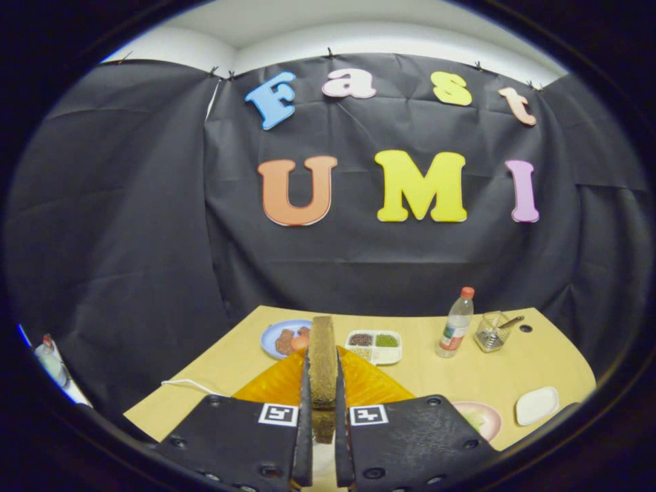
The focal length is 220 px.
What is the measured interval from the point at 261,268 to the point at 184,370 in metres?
0.556

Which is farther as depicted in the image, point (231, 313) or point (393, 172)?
point (231, 313)

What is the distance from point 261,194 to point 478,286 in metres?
0.996

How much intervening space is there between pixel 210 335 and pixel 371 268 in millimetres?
775

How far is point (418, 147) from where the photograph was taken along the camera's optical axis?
2.334 ft

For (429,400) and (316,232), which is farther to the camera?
(316,232)

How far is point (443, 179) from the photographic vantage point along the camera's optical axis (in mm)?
716

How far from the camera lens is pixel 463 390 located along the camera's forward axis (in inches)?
12.35

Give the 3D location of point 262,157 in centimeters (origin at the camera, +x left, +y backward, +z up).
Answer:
(27.6, -82.1, 42.4)

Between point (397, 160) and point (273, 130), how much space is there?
0.533 m

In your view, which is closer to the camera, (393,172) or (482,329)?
(482,329)

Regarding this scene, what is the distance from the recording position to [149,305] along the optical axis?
0.558m

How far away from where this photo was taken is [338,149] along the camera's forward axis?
0.773 m

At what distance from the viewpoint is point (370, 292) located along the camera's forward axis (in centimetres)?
82.4

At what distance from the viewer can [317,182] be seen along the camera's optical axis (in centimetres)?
80.1

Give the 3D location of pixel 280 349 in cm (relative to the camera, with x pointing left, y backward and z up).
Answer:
(12.8, -51.7, -31.6)

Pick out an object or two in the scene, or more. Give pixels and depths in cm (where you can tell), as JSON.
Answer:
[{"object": "clear bottle", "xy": [456, 323]}, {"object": "white divided tray", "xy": [374, 346], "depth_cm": 53.4}, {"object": "blue plate", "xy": [275, 332], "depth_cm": 60.1}, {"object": "table", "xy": [434, 376], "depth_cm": 39.3}, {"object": "white dish", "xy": [538, 406]}, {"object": "small glass holder", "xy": [492, 331]}]

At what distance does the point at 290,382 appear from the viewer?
87mm
